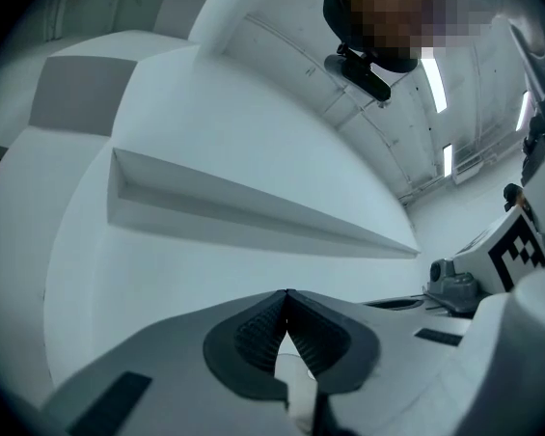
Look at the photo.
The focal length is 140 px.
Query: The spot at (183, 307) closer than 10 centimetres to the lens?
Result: No.
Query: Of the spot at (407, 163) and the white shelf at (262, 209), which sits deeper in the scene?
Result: The spot at (407, 163).
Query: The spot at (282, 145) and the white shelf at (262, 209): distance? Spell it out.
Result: Thirty-three centimetres.
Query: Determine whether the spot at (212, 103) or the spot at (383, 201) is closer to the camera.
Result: The spot at (212, 103).
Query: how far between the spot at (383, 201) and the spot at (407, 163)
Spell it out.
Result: One hundred sixty-two centimetres.
